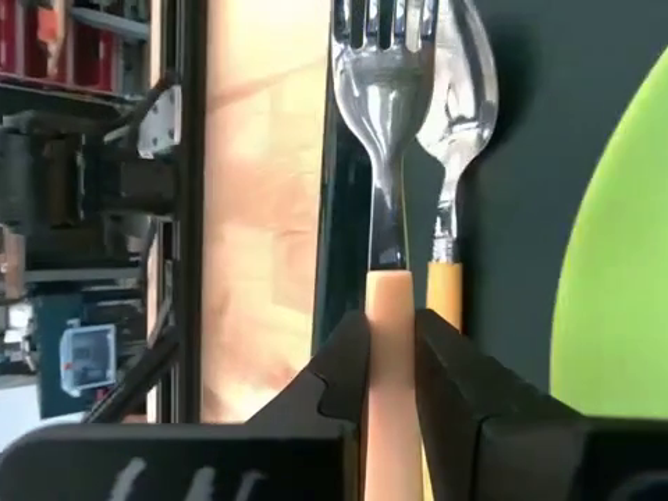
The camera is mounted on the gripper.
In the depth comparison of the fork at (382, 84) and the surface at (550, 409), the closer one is the surface at (550, 409).
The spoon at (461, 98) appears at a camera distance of 14.6 cm.
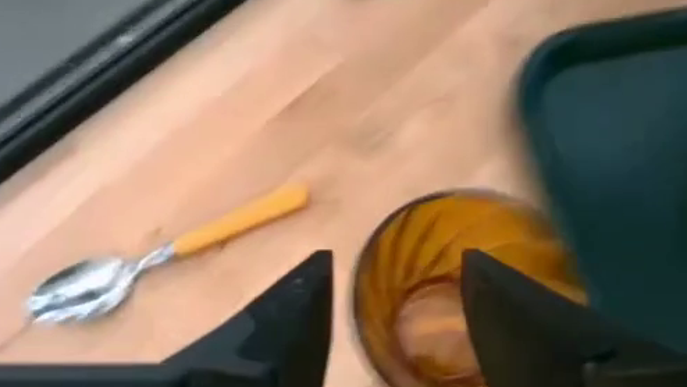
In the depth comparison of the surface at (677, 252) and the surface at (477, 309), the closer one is the surface at (477, 309).
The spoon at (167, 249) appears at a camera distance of 32.6 cm.
